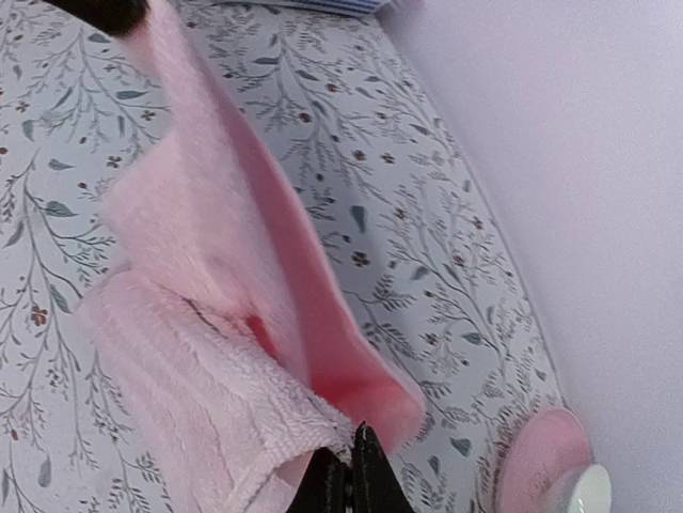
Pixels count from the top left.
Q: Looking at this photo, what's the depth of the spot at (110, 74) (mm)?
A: About 296 mm from the camera.
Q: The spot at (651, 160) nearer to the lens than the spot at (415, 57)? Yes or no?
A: Yes
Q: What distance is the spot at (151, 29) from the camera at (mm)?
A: About 88 mm from the camera.
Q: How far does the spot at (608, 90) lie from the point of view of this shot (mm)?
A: Depth: 309 mm.
